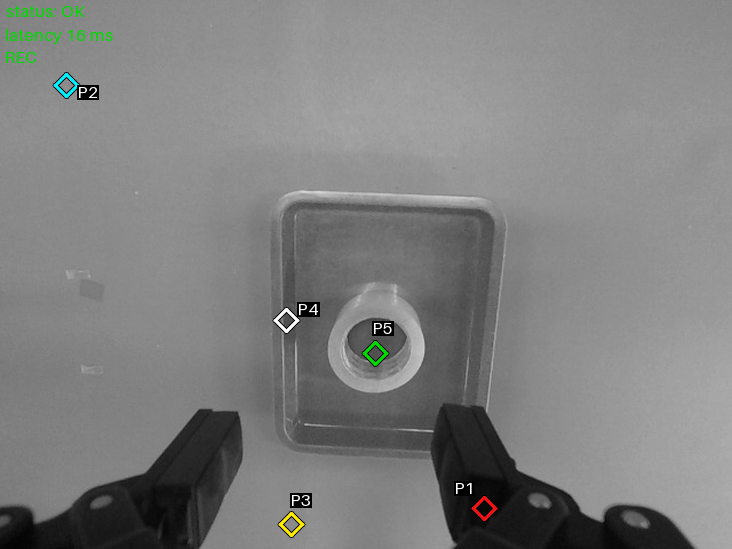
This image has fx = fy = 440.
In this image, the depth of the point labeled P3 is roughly 63.0 centimeters.
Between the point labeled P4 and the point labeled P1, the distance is 42.4 centimeters.
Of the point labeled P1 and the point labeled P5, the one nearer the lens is the point labeled P1.
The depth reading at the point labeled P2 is 50.3 centimeters.
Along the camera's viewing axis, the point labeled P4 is 54.1 centimeters out.
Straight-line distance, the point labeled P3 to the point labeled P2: 63.4 centimeters.
